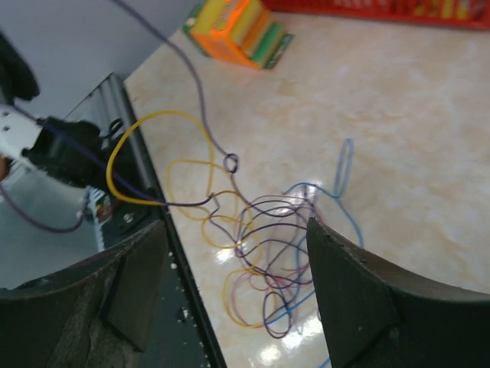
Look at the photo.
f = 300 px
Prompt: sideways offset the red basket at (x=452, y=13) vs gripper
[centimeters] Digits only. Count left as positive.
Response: -22.5

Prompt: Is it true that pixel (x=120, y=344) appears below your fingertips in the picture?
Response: yes

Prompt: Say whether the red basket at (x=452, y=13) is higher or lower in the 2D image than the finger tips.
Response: higher

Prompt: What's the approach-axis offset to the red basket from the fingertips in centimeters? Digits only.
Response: 26.3

